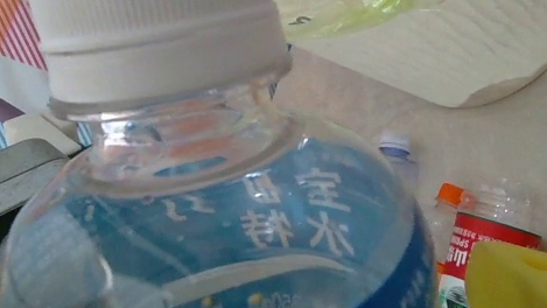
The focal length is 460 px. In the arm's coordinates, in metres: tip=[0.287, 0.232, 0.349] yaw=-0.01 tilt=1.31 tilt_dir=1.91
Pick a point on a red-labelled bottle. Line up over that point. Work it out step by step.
Red-labelled bottle: pixel (496, 231)
Going straight down, the gripper lands at: (273, 267)
Gap right in the image ≈ -0.086 m, after correcting for the viewing angle (in raw pixels, the point is right of the landing spot)
Gap up in the image ≈ 0.103 m
Image right, in the arm's axes = (cos(yaw), sin(yaw)) = (cos(-0.01), sin(-0.01)) = (1.000, -0.010)
Image up, in the arm's axes = (-sin(yaw), cos(yaw)) = (0.010, 1.000)
Move = gap right × image right + gap up × image up = -0.086 × (1.000, -0.010) + 0.103 × (0.010, 1.000) = (-0.085, 0.104) m
Goal = tip + move = (0.287, 0.232) + (-0.085, 0.104) = (0.202, 0.336) m
Length of the move = √((-0.085)² + 0.104²) = 0.134 m
Lined up already (within 0.02 m)? 0.134 ≥ 0.02, so no
